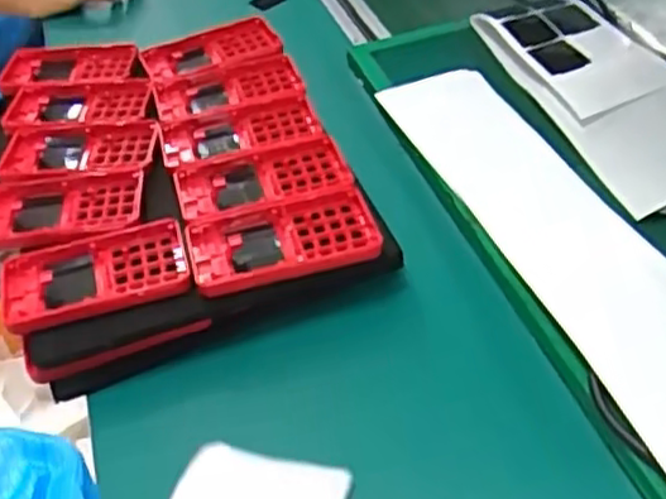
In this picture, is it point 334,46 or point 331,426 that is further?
point 334,46

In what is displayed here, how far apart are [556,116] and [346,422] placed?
0.948 feet

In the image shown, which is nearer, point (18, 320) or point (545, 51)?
point (18, 320)

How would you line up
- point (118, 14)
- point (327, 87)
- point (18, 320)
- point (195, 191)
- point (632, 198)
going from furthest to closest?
point (118, 14) → point (327, 87) → point (632, 198) → point (195, 191) → point (18, 320)

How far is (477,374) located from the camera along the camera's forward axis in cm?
56.5

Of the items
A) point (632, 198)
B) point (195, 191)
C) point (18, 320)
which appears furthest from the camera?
point (632, 198)

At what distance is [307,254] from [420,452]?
154 mm

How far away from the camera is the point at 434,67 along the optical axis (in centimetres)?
72.7

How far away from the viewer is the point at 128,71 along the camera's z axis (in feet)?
2.404

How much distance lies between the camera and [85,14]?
3.045 feet

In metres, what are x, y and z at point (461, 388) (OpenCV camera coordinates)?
(0.084, 0.091, 0.566)

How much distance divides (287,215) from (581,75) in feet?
0.934

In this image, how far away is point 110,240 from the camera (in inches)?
22.47

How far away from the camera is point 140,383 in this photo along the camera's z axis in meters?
0.532

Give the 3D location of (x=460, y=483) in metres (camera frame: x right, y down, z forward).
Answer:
(0.083, 0.154, 0.571)

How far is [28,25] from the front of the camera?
0.975 meters

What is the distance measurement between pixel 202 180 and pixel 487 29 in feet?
1.110

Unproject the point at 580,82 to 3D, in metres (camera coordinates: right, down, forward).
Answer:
(0.200, -0.136, 0.680)

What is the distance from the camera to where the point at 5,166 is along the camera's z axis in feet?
2.128

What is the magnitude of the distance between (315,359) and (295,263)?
0.068 meters

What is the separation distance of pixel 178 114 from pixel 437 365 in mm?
293

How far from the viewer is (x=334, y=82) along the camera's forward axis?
76.2 centimetres

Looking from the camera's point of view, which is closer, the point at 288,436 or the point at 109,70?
the point at 288,436
